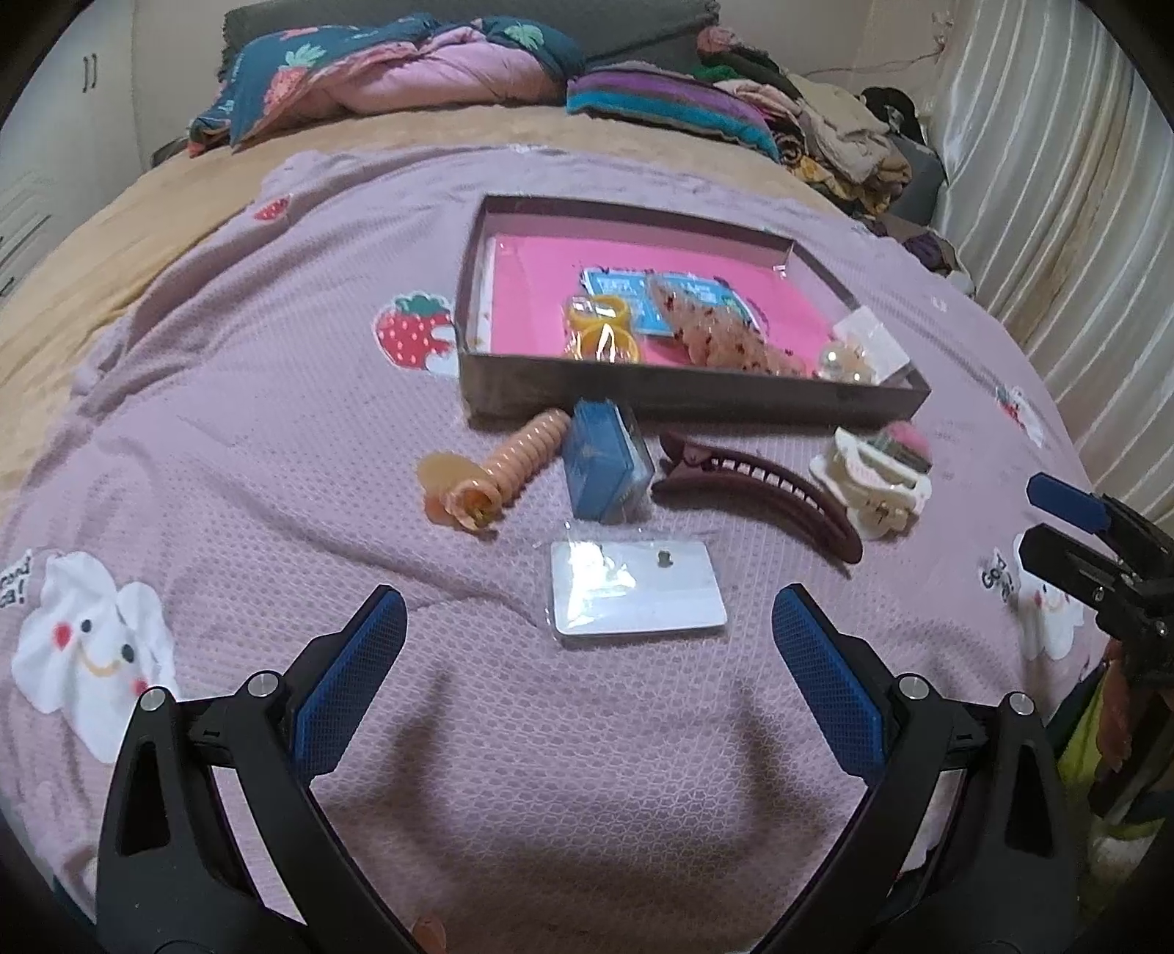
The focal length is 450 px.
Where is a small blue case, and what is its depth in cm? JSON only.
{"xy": [606, 470], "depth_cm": 16.9}
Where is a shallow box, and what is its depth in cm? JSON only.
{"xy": [661, 390], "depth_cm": 20.8}
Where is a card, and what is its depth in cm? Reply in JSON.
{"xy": [883, 343], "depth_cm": 27.8}
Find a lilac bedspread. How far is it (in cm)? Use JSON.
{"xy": [221, 456], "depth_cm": 16.6}
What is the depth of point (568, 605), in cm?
15.6
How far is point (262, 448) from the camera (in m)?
0.175
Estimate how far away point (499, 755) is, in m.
0.122
